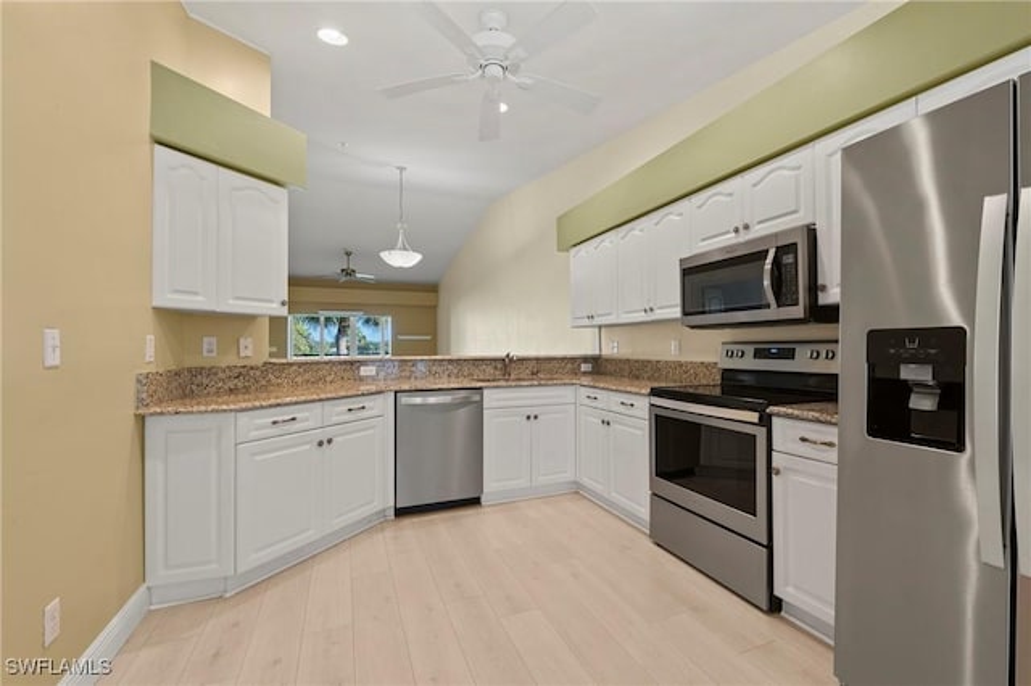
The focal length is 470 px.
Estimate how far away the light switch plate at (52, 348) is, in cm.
151.0
